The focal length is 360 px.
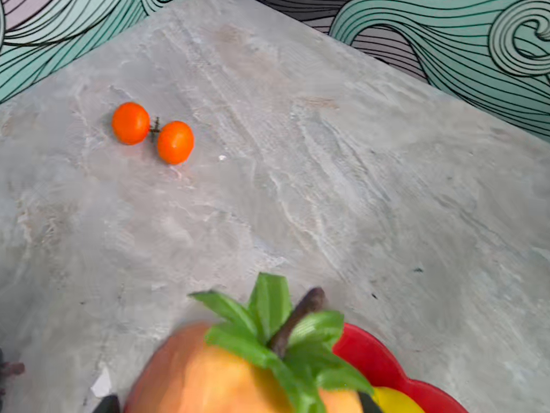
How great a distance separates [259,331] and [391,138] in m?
0.447

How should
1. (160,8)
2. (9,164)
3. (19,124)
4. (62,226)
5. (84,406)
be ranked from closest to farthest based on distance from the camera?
(84,406)
(62,226)
(9,164)
(19,124)
(160,8)

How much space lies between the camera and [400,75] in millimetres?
574

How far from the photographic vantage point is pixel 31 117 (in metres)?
0.391

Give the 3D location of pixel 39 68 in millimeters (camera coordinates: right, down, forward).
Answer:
(-317, -172, 445)

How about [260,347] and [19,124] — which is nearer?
[260,347]

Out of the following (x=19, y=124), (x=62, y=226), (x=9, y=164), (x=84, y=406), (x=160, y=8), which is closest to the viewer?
(x=84, y=406)

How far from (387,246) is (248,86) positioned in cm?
26.6

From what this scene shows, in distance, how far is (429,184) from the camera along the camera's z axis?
1.509 ft

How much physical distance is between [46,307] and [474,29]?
2.141 ft

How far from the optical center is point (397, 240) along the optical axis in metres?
0.405

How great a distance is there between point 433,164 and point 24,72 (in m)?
0.536

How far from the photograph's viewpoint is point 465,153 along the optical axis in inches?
19.82

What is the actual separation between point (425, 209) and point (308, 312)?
38.5cm

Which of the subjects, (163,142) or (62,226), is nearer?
(62,226)

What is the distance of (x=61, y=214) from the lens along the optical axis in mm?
336

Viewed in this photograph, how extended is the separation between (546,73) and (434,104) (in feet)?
0.548

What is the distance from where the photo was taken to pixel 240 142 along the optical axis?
0.435 meters

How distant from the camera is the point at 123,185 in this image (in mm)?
368

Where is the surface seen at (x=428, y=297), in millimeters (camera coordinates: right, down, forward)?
(146, 83, 375)

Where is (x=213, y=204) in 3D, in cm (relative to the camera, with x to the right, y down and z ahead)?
(-6.8, -0.2, 38.0)

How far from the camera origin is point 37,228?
322 millimetres

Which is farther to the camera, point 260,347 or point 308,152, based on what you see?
point 308,152
